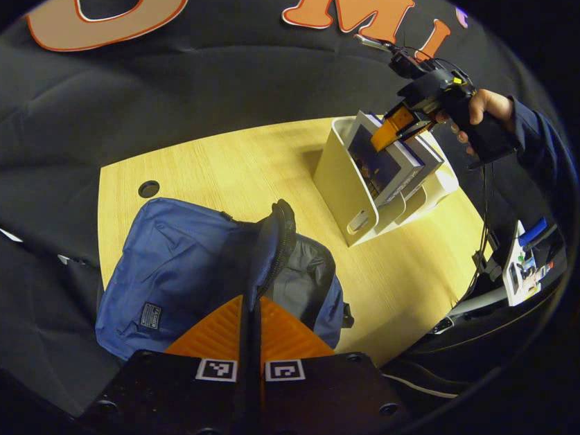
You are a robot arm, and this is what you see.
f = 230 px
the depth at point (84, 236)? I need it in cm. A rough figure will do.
49
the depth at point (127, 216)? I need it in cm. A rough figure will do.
42
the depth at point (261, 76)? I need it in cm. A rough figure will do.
41
